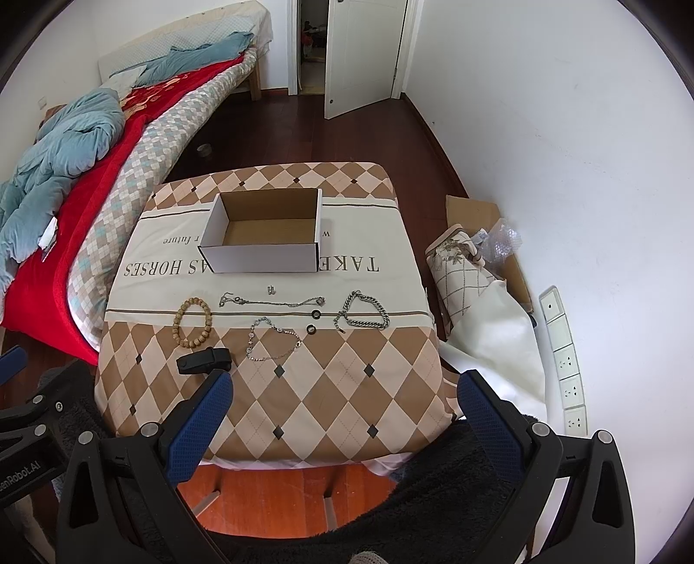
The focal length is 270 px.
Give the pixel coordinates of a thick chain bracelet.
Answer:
(362,311)

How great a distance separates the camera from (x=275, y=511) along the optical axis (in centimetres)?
55.8

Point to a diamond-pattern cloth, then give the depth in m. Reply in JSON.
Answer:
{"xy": [347, 390], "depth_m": 0.336}

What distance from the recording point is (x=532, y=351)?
0.606 m

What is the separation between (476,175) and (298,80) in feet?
5.604

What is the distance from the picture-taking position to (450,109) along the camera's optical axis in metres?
1.111

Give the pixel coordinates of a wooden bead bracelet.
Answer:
(192, 322)

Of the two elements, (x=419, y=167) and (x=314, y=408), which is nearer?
(x=314, y=408)

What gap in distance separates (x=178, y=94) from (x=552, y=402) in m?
1.821

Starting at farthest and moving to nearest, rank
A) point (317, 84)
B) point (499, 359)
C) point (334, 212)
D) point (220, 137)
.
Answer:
point (317, 84)
point (220, 137)
point (499, 359)
point (334, 212)

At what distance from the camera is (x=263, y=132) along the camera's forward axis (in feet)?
4.614

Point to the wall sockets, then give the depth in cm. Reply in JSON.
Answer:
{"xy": [564, 347], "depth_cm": 55.8}

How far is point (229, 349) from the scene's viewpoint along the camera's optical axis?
0.332 meters

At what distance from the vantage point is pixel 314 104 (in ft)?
5.413

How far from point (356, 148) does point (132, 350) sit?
143.5cm

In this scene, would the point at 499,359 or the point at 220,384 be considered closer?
the point at 220,384

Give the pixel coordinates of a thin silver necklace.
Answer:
[271, 300]

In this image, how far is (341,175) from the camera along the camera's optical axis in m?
0.536

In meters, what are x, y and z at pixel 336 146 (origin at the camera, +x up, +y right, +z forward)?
(0.839, -0.049, 1.347)

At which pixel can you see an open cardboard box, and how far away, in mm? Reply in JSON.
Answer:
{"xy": [265, 234], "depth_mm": 444}

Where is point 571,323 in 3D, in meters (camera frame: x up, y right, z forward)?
(-0.080, 0.627, 0.538)

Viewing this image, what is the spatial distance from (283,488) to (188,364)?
0.557 meters

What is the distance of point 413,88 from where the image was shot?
5.089 ft
